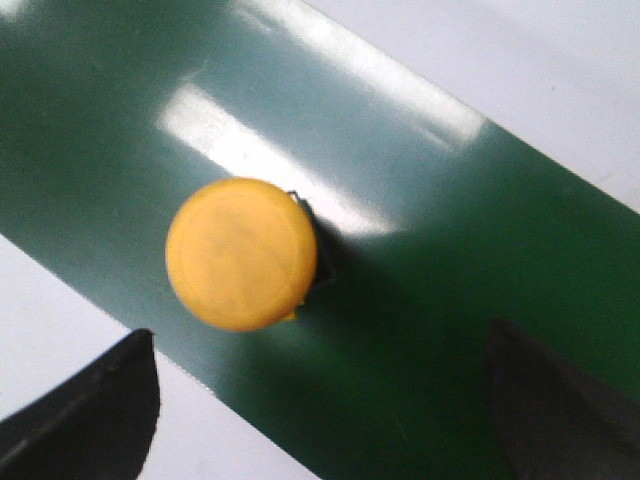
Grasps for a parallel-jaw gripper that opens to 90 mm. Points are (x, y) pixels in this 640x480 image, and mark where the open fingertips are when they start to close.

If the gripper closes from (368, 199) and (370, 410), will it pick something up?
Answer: No

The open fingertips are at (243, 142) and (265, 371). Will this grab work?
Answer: Yes

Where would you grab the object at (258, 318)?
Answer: [[260, 153], [265, 357]]

